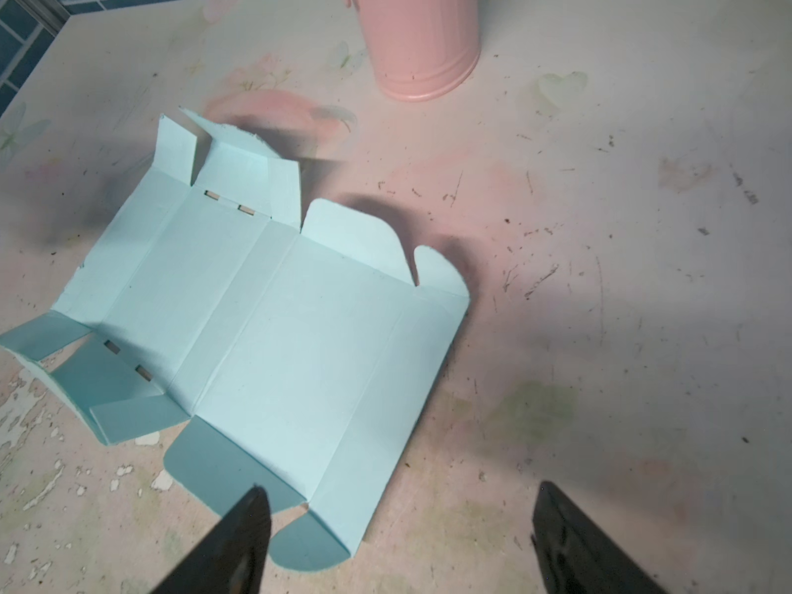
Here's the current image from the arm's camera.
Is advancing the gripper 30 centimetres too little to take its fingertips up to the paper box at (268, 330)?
No.
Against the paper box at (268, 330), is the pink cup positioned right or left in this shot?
Right.
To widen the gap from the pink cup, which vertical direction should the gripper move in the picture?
Down.
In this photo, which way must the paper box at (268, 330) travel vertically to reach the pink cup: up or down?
Up.
